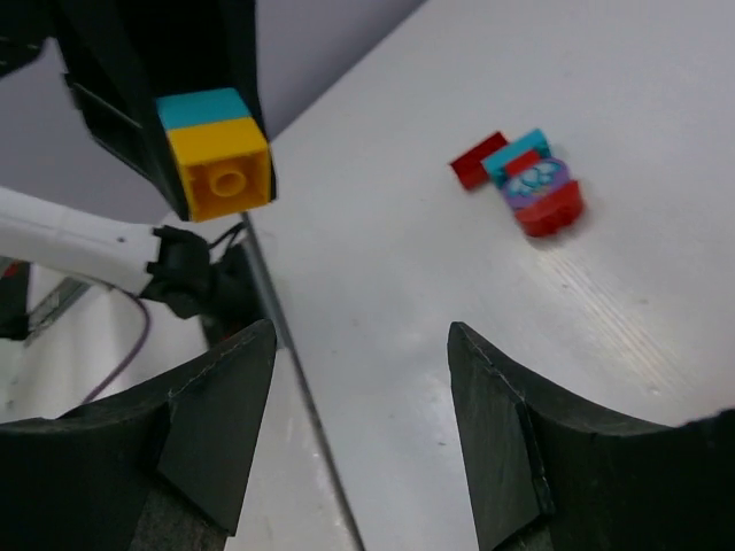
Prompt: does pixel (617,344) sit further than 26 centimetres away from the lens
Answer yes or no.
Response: Yes

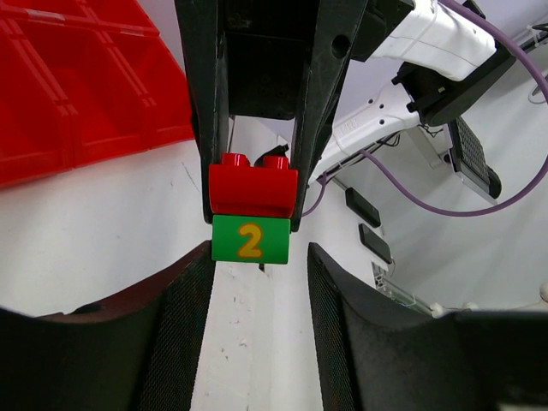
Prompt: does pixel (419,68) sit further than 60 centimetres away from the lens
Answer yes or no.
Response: No

